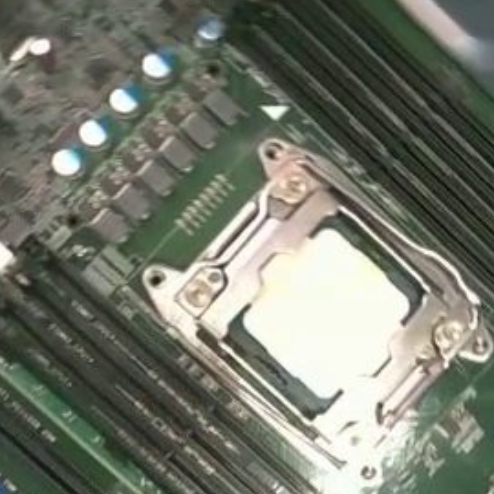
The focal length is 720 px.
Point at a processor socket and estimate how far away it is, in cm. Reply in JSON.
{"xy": [317, 310], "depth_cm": 23.0}
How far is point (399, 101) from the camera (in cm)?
23.2
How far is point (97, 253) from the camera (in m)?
0.23
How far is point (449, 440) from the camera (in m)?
0.24
